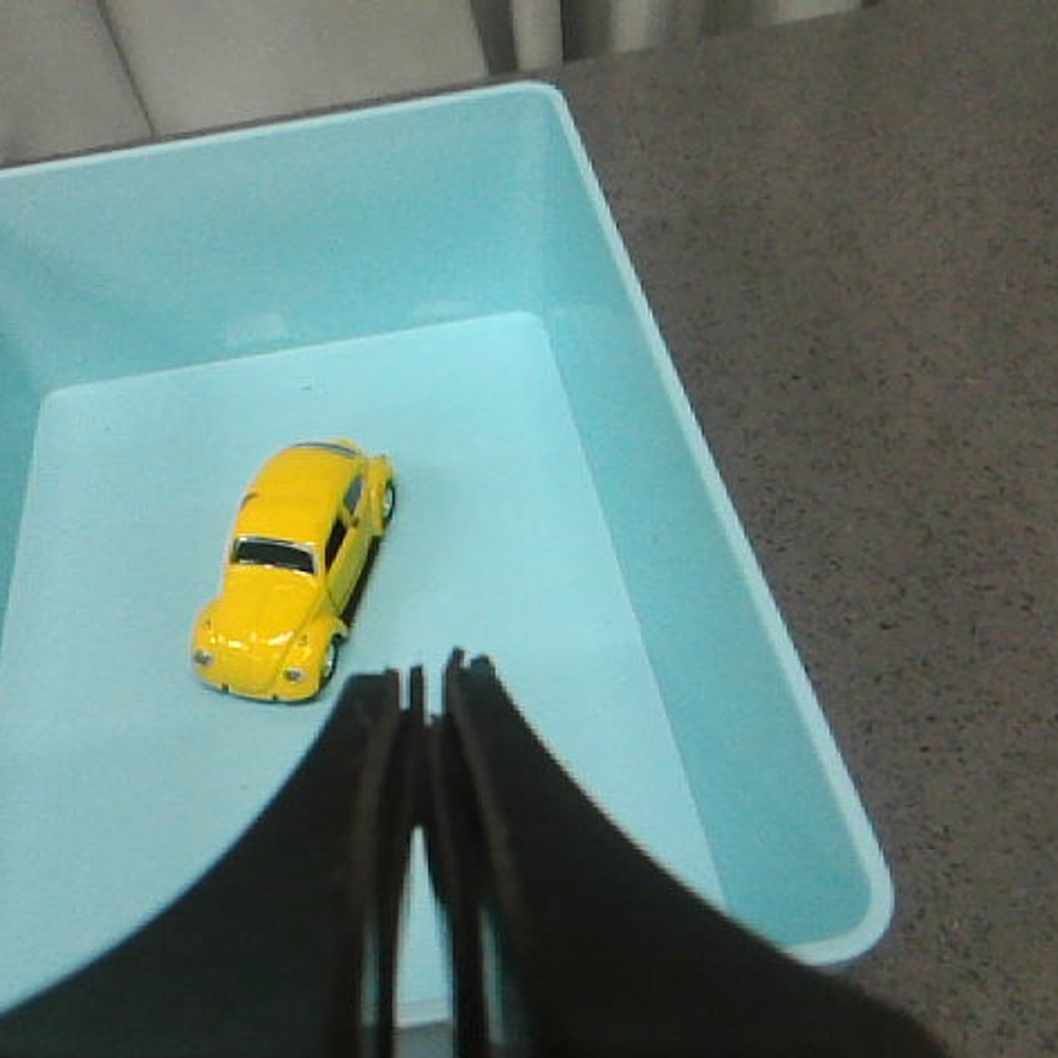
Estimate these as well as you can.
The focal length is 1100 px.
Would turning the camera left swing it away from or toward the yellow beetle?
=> toward
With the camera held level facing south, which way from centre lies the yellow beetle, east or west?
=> east
